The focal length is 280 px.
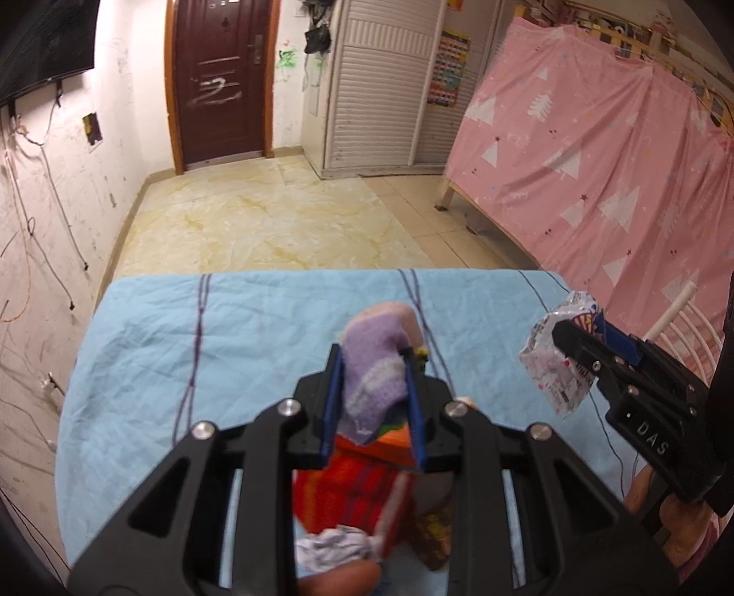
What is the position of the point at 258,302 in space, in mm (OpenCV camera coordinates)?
(-102, 11, 241)

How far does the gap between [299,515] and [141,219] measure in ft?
6.980

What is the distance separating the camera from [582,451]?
0.573ft

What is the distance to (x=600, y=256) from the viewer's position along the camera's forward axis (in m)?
0.973

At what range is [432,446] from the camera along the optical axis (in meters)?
0.067

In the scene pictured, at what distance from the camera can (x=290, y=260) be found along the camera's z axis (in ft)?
4.506

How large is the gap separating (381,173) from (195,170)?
1.626 metres

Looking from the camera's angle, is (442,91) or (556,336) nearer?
(556,336)

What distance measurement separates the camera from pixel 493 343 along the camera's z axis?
25.2cm

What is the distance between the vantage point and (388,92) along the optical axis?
5.431ft

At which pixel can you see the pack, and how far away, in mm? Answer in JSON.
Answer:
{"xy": [558, 362], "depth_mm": 143}

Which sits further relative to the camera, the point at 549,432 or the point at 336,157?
the point at 336,157

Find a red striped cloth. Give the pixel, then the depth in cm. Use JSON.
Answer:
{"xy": [353, 491], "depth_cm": 13.4}

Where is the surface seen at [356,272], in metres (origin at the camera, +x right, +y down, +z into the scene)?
(-0.015, -0.018, 0.284)

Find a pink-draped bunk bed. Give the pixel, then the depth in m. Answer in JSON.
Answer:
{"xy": [597, 161], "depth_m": 0.907}

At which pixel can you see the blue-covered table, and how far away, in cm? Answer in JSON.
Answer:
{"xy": [230, 330], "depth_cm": 21.6}

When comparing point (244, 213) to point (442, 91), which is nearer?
point (244, 213)

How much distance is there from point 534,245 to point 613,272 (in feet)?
1.510

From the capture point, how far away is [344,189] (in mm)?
1944

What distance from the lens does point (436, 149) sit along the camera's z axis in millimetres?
2236

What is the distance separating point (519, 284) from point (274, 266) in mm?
1214

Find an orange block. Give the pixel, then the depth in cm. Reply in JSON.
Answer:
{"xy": [390, 443], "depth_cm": 15.1}
